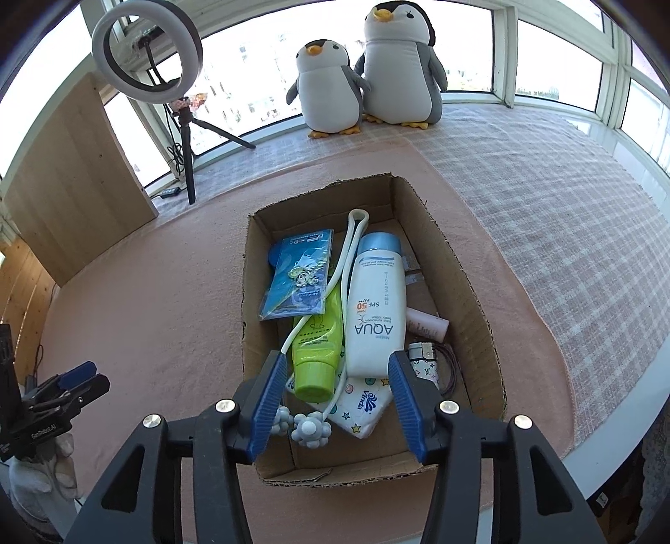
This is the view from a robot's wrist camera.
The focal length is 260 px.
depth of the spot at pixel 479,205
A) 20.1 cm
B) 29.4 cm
B)
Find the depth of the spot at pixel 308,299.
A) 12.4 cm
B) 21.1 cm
B)
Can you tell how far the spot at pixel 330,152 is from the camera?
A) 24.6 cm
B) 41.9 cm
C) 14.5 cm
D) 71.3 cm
B)
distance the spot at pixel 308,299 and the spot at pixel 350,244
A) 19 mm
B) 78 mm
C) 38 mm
B)
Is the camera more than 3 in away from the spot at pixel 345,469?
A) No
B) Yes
B)
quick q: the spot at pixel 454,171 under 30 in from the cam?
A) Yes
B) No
A)
